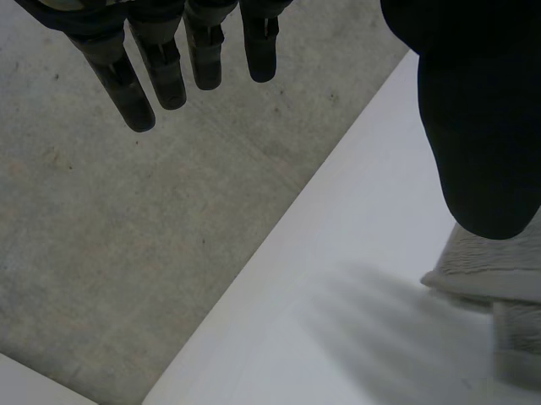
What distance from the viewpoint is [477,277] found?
243 mm

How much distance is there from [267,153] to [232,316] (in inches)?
13.13

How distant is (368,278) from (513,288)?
139mm

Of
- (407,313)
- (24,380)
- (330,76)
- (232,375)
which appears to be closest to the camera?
(407,313)

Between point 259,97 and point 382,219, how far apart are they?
414 mm

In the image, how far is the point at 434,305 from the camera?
0.257 metres

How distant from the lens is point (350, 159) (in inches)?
24.08

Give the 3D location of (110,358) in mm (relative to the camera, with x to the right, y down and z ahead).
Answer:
(-309, 294, 632)

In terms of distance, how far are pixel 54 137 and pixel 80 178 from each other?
0.273 feet

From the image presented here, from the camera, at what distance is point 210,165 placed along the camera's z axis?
26.29 inches

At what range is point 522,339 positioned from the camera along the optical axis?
195mm

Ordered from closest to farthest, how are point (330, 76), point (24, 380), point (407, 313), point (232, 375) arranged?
1. point (407, 313)
2. point (232, 375)
3. point (24, 380)
4. point (330, 76)

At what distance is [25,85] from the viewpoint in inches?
22.36

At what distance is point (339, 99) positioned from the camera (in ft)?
2.432

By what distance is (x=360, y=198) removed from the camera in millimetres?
469

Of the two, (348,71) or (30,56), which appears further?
(348,71)

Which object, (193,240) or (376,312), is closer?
(376,312)

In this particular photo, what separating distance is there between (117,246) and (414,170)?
529 millimetres

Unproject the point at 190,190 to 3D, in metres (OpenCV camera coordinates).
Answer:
(-0.160, -0.030, 0.659)

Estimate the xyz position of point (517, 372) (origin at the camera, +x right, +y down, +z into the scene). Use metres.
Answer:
(0.140, 0.095, 0.186)

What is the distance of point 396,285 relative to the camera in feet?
0.995

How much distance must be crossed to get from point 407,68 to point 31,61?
715 millimetres

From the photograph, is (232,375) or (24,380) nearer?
(232,375)
